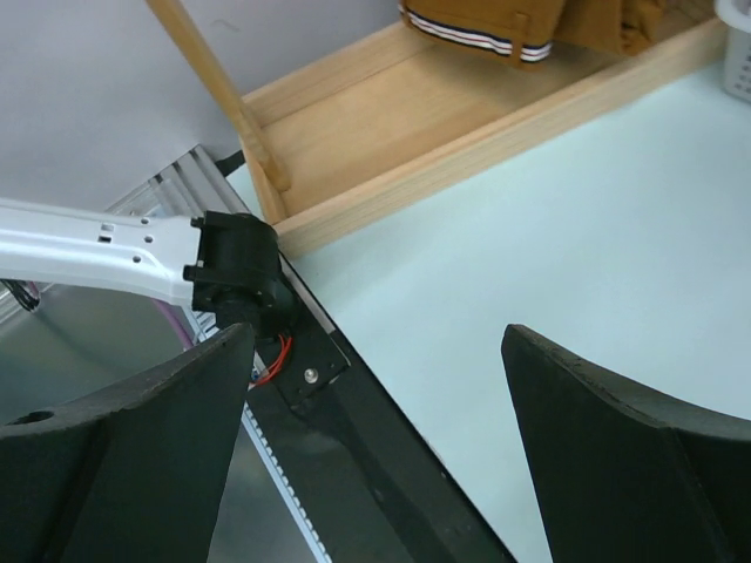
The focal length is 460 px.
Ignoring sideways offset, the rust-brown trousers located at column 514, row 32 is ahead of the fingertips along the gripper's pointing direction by 37.4 cm.
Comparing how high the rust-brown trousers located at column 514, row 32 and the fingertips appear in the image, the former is higher.
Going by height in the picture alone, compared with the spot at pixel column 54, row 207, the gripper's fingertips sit lower.
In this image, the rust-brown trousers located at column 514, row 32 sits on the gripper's right.
